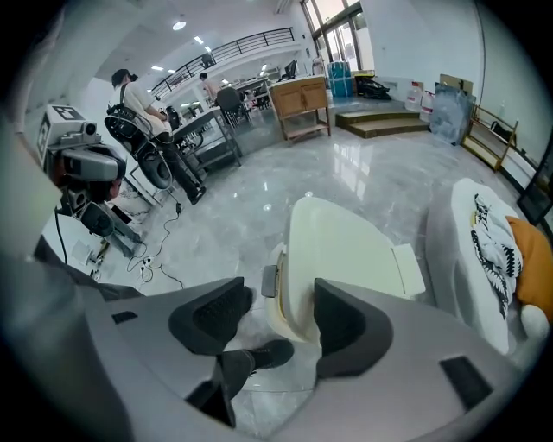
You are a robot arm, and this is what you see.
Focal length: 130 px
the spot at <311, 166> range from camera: 4 feet.
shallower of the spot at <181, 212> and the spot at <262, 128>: The spot at <181, 212>.
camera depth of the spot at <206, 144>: 5 feet.
